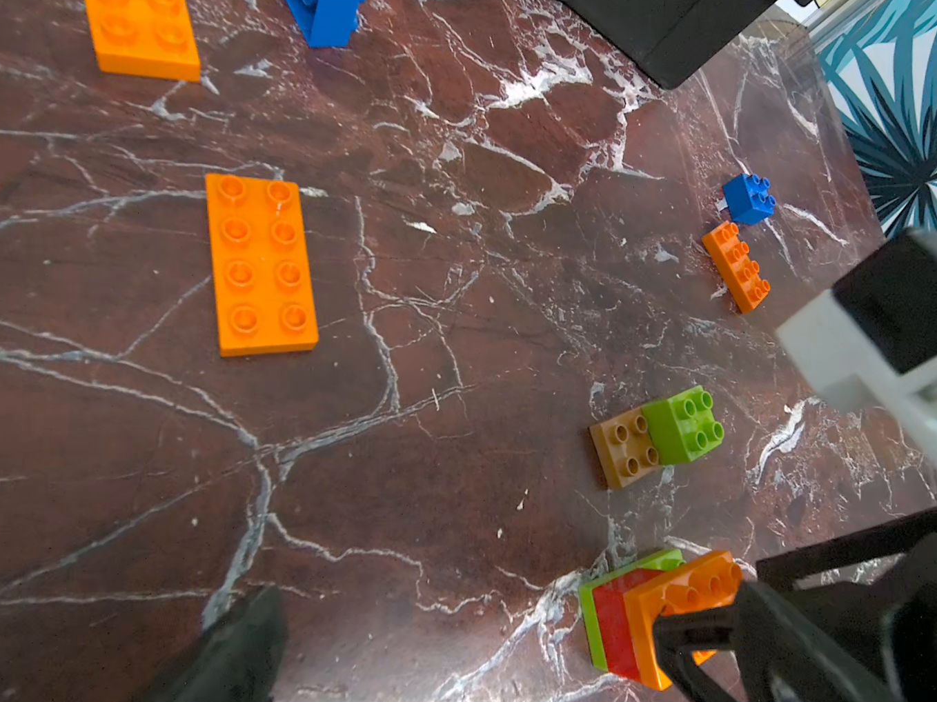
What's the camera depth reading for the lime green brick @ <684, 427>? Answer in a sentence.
It's roughly 0.241 metres from the lens.
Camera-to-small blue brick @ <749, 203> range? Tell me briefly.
Depth: 0.380 metres.
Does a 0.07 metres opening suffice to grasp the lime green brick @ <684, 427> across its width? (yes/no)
Yes
